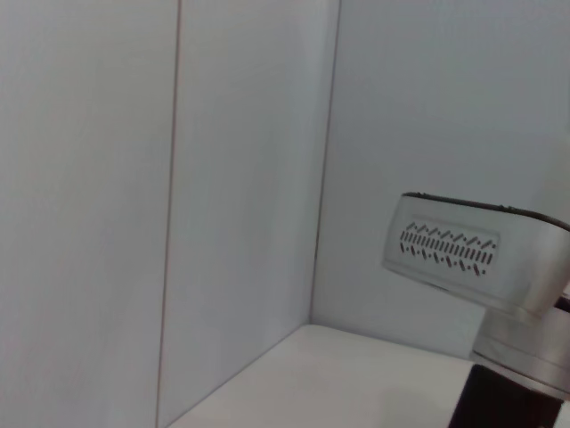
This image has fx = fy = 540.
Q1. What's the camera's distance to the spot at (130, 78)? In cm, please. Reply in plain English.
A1. I'd estimate 39.7cm.

Q2. Measure the white wall panels at (159, 195) to the spot at (130, 78), straight line. In cm, please. Reply in plain English.
A2. Approximately 9.8cm.

Q3. Tell me how far into the scene the spot at (76, 32) sits, measured from the camera. In cm, please. Reply in plain English.
A3. 34.7cm from the camera.

Q4. Find the distance between the white wall panels at (159, 195) and the camera. In cm, please. Reply in plain English.
A4. The camera is 44.8cm from the white wall panels at (159, 195).

